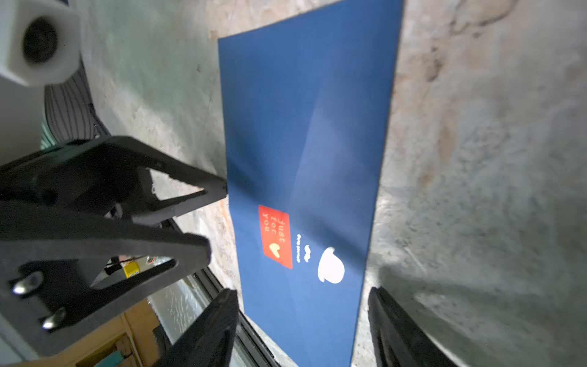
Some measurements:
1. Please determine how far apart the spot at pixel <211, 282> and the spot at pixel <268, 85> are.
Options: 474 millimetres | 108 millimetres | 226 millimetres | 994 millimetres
226 millimetres
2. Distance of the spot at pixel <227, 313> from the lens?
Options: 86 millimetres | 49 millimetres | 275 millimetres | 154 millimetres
86 millimetres
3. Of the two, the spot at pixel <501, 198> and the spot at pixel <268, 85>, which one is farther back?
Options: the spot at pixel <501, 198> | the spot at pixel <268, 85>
the spot at pixel <268, 85>
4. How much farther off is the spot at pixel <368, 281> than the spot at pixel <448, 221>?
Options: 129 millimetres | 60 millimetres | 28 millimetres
28 millimetres
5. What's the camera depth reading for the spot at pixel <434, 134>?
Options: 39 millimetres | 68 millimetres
68 millimetres
